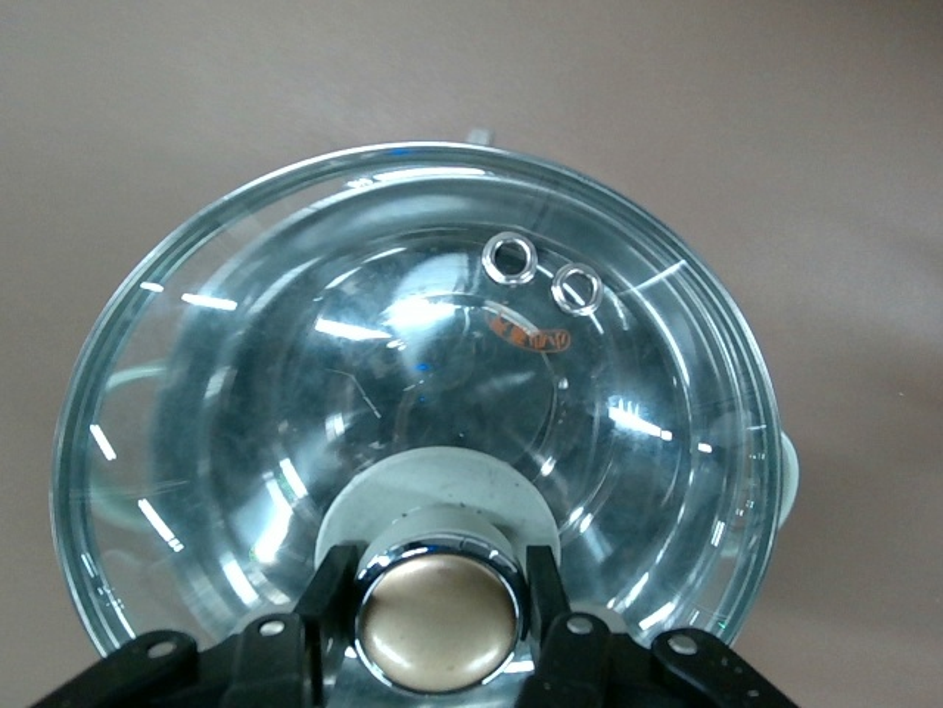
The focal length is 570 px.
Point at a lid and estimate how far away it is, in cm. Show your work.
Location: (374, 303)
Endpoints: (66, 400), (769, 389)
Span in pixels = √((769 − 66)² + (400 − 389)²) = 703 px
Actual span ≈ 24.8 cm
Distance from the camera = focal length × actual span ÷ span in pixels = 570 × 24.8 ÷ 703 = 20.1 cm
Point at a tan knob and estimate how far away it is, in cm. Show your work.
Location: (436, 627)
Endpoints: (360, 638), (513, 607)
Span in pixels = √((513 − 360)² + (638 − 607)²) = 156 px
Actual span ≈ 3.8 cm
Distance from the camera = focal length × actual span ÷ span in pixels = 570 × 3.8 ÷ 156 = 13.9 cm
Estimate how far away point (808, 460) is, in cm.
38.8
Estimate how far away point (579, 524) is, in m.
0.235
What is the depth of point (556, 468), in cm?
24.1
